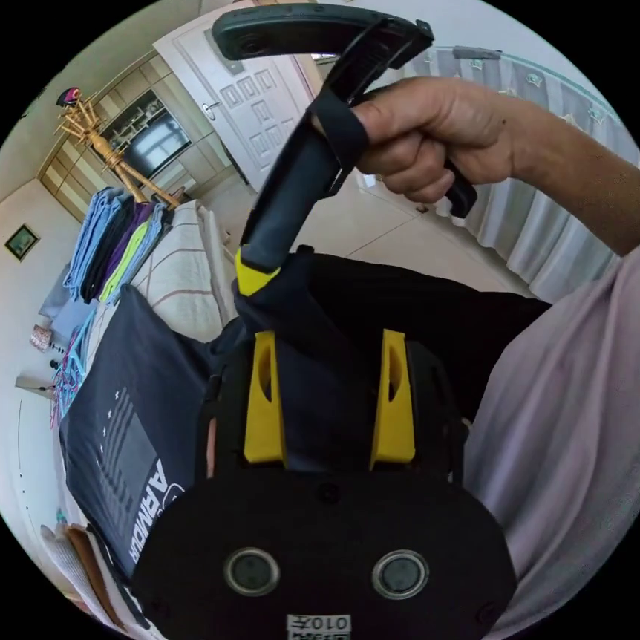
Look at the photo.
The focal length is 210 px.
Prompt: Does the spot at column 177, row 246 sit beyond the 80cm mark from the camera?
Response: no

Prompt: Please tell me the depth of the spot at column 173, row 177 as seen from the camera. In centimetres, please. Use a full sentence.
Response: Measured from the camera, the spot at column 173, row 177 is 247.7cm away.

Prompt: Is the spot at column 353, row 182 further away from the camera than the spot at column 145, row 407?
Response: yes

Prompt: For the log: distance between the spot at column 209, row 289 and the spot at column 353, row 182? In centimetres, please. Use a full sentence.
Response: Between the spot at column 209, row 289 and the spot at column 353, row 182, the distance is 168.8cm.

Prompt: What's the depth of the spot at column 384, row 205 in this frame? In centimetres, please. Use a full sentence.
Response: Looking through the camera, the spot at column 384, row 205 is about 128.9cm away.

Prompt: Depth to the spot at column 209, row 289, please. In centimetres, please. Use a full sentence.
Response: In this image, the depth of the spot at column 209, row 289 is roughly 48.2cm.

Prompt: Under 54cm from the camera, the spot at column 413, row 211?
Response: no

